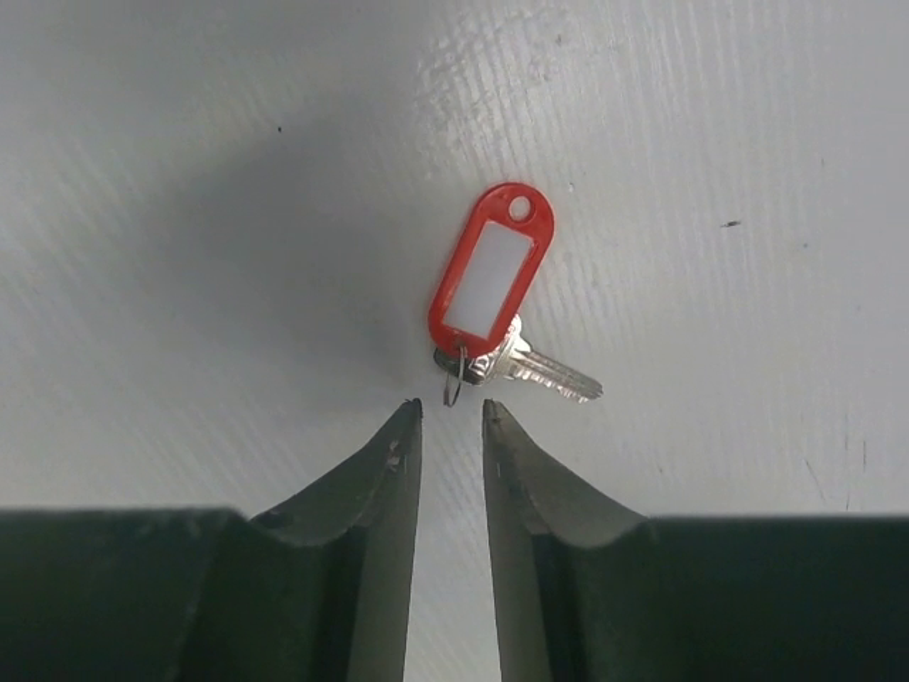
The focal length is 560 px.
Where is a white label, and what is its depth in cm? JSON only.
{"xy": [500, 255], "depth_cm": 14.5}
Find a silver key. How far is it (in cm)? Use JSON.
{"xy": [513, 361], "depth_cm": 15.8}
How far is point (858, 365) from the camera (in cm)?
17.3
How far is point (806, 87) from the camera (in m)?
0.136
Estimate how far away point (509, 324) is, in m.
0.152
